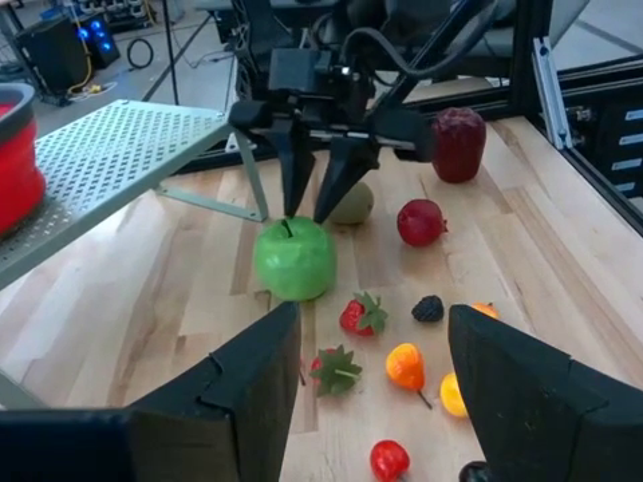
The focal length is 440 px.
<question>What distance separates the apple at pixel (295, 261) from the camera?
Options: 10 cm | 5 cm | 19 cm | 38 cm</question>
<answer>38 cm</answer>
<question>the camera and point (359, 123) more than 80 cm apart?
Options: No | Yes</question>
<answer>No</answer>
<question>Point (4, 146) or point (201, 454), farther from camera?
Options: point (4, 146) | point (201, 454)</question>
<answer>point (4, 146)</answer>
<question>Tell me how much more distant point (632, 102) is than point (615, 244).
Options: 6 cm | 12 cm | 22 cm</question>
<answer>22 cm</answer>
<question>Which sits closer to the camera, point (539, 192) or point (421, 295), in this frame?
Options: point (421, 295) | point (539, 192)</question>
<answer>point (421, 295)</answer>
<question>Find the distance between point (421, 295) and the apple at pixel (295, 261).
Options: 12 cm | 26 cm</question>
<answer>12 cm</answer>
<question>Work out how far point (4, 146) is from point (615, 244).
Options: 51 cm | 101 cm | 72 cm</question>
<answer>51 cm</answer>
